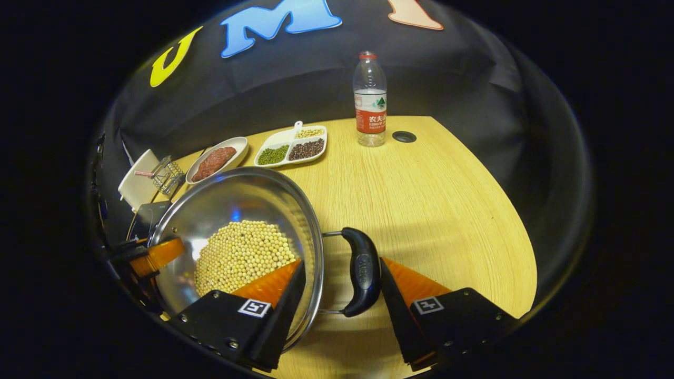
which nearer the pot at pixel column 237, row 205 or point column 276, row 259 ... Point column 276, row 259
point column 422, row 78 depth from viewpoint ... 0.313 metres
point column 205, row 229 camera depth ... 0.201 metres
